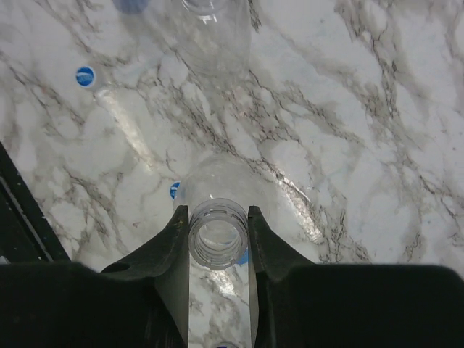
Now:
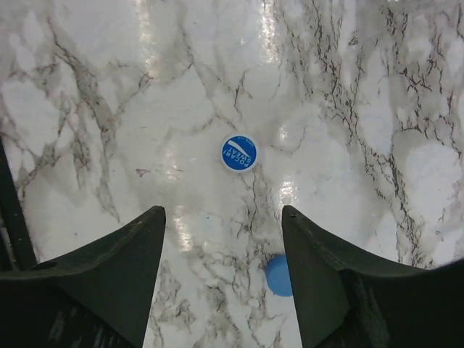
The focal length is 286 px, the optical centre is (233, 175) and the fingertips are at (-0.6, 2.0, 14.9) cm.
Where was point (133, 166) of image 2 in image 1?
[130, 223]
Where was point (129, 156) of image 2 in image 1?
[126, 219]
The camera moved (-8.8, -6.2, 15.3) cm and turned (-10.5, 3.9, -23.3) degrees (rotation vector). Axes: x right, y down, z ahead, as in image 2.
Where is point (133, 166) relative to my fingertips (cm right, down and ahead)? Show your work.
Match in image 1: (130, 223)
Lens distortion: small
Corrected for the turn = (130, 223) rotated by (10.5, -3.9, 23.3) degrees = (108, 122)
Parallax in y = 122 − 166 = -44 px
Pixels from centre = 122 − 175 = -53 px
Depth = (focal length × move down − pixels from centre × move ahead) ÷ parallax = (286 × (-6.2) − (-53) × 15.3) ÷ (-44) = (-1773.2 − (-810.9)) ÷ (-44) = -962.3 ÷ (-44) = 21.9 cm
Right of the camera = (x − centre x) × depth ÷ focal length = (133 − 233) × 21.9 ÷ 286 = -7.7 cm
Down from the camera = (y − centre y) × depth ÷ focal length = (166 − 175) × 21.9 ÷ 286 = -0.7 cm
From the fingertips = (right, down, depth) − fingertips = (-7.7, -0.7, 21.9) − (-0.6, 2.0, 14.9) = (-7.1, -2.7, 7.0) cm
If I closed now, would that point be between the fingertips? no
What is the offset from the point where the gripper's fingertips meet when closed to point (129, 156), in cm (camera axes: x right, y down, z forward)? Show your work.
Match in image 1: (126, 219)
Lens distortion: small
Corrected for the turn = (126, 219) rotated by (10.5, -3.9, 23.3) degrees = (105, 117)
Parallax in y = 117 − 156 = -39 px
Pixels from centre = 117 − 175 = -58 px
Depth = (focal length × move down − pixels from centre × move ahead) ÷ parallax = (286 × (-6.2) − (-58) × 15.3) ÷ (-39) = (-1773.2 − (-887.4)) ÷ (-39) = -885.8 ÷ (-39) = 22.7 cm
Right of the camera = (x − centre x) × depth ÷ focal length = (129 − 233) × 22.7 ÷ 286 = -8.3 cm
Down from the camera = (y − centre y) × depth ÷ focal length = (156 − 175) × 22.7 ÷ 286 = -1.5 cm
From the fingertips = (right, down, depth) − fingertips = (-8.3, -1.5, 22.7) − (-0.6, 2.0, 14.9) = (-7.7, -3.5, 7.8) cm
If I closed now, would that point be between the fingertips? no
